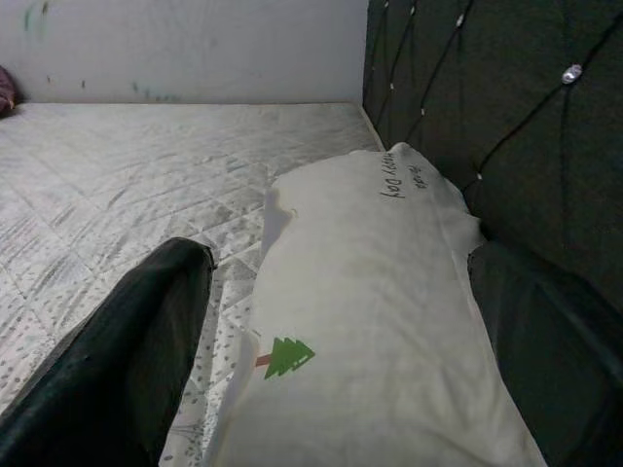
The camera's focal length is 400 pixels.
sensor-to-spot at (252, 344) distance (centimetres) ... 40.7
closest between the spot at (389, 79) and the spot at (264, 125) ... spot at (389, 79)
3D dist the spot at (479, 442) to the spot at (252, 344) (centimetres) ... 22.0
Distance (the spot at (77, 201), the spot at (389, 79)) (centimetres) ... 82.0
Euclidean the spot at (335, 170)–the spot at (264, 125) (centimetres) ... 73.8
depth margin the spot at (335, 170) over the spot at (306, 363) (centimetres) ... 26.4
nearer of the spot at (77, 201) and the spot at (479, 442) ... spot at (479, 442)
